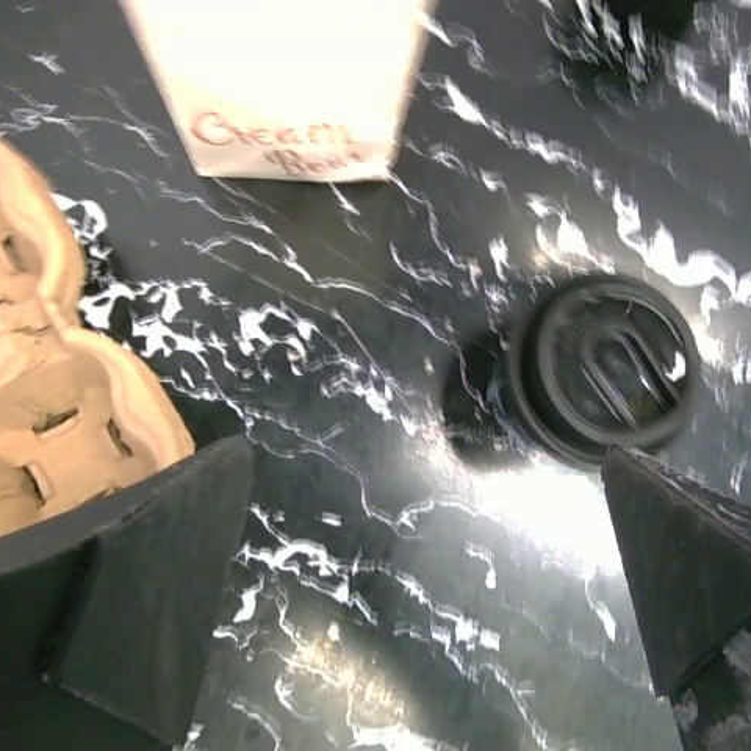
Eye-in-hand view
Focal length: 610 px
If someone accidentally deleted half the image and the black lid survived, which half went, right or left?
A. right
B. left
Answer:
B
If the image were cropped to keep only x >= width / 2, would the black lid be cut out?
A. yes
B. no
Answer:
B
